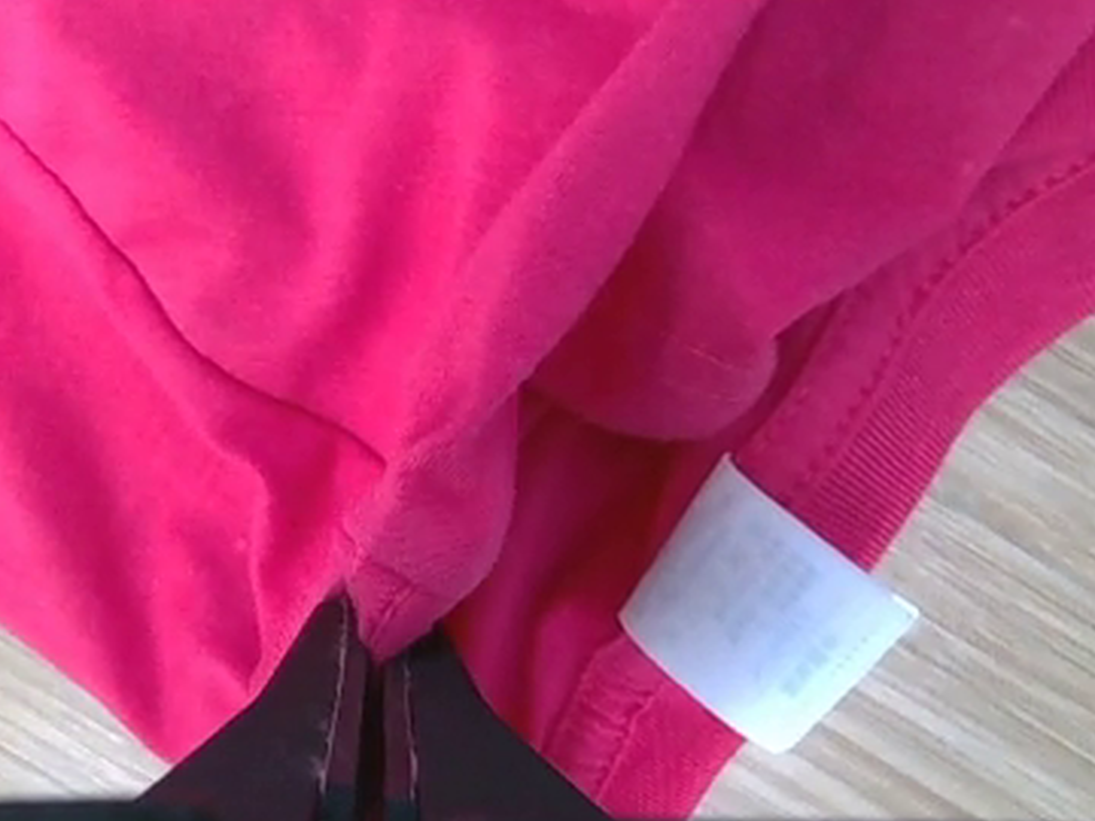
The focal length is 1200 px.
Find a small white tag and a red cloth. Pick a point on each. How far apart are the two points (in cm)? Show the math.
Small white tag: at (749, 609), depth: about 14.4 cm
Red cloth: at (223, 187), depth: about 15.9 cm
Gap in the image plane: about 8.6 cm
Depth gap = 15.9 - 14.4 = 1.5 cm
Distance = sqrt(gap in the image plane^2 + depth gap^2) = sqrt(8.6^2 + 1.5^2) = 8.7 cm
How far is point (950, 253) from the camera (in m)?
0.150
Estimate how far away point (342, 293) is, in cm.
15.9
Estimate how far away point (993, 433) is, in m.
0.165
